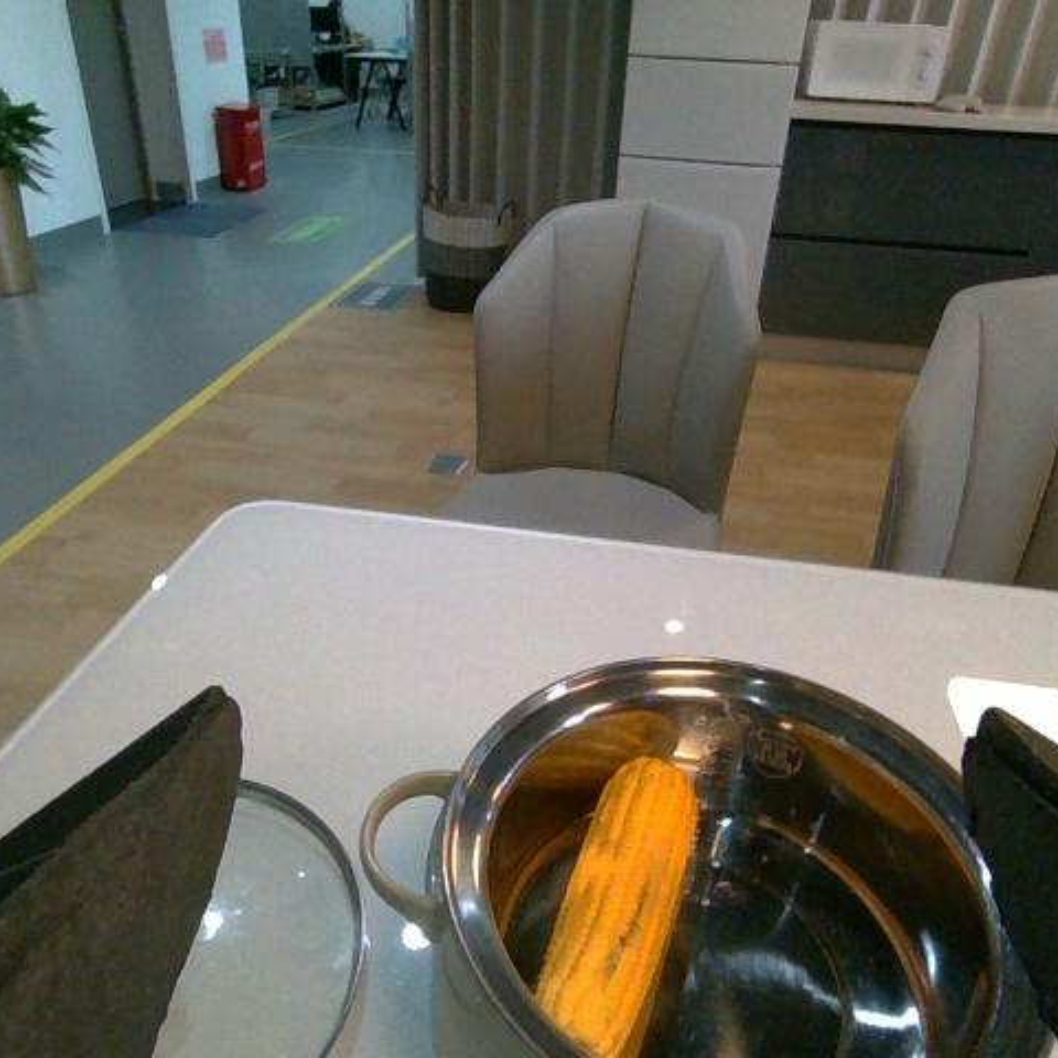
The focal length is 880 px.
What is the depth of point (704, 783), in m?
0.46
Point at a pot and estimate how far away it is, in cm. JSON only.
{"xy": [840, 931], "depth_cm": 42.2}
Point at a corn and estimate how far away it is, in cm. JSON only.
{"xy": [596, 990], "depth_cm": 33.9}
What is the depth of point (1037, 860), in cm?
8.8
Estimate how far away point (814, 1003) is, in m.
0.41
